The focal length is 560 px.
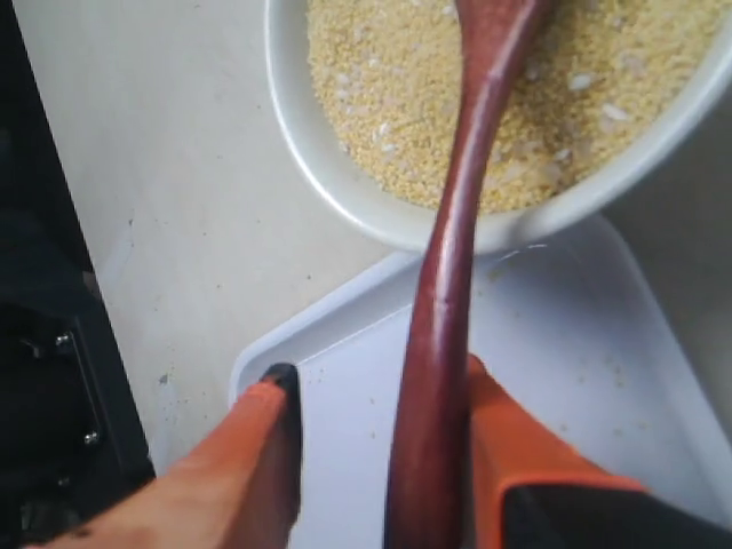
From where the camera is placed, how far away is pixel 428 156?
139 millimetres

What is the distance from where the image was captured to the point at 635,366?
14.6 centimetres

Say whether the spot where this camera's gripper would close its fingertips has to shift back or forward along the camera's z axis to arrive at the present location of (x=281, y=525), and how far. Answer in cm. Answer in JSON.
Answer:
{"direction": "back", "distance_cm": 2.1}

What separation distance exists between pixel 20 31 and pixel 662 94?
56.0 cm

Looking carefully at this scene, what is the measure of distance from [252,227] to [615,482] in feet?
0.700

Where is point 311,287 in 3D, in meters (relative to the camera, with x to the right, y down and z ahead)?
(-0.022, 0.016, 0.236)

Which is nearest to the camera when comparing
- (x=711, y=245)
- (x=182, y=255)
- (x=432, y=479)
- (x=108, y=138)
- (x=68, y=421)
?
(x=432, y=479)

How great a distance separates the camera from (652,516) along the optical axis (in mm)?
63

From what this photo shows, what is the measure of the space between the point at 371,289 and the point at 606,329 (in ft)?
0.263

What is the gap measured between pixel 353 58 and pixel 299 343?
12.4cm

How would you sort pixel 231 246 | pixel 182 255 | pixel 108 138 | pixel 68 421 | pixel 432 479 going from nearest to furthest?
pixel 432 479 → pixel 231 246 → pixel 182 255 → pixel 68 421 → pixel 108 138

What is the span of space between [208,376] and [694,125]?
259 mm

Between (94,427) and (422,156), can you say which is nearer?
(422,156)

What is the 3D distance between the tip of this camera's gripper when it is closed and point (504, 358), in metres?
0.066

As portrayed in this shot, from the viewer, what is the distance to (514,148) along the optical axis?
0.404ft

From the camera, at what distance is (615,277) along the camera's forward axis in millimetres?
147

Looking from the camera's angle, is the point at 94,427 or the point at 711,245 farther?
the point at 94,427

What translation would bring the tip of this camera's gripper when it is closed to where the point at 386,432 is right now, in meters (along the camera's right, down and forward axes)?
(0.006, 0.033, 0.087)

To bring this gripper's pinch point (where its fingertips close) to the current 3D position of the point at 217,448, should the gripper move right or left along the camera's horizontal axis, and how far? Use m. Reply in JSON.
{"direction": "left", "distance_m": 0.023}

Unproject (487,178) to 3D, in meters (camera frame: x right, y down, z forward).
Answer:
(0.028, -0.016, 0.129)

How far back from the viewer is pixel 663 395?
14.1cm

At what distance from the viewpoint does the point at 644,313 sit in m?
0.143

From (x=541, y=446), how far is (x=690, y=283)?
3.23 inches

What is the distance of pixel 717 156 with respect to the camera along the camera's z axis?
13.5 cm

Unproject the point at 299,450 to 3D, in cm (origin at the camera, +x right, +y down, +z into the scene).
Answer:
(-1.3, 4.0, 11.4)

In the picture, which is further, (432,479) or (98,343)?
(98,343)

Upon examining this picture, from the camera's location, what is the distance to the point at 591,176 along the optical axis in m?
0.109
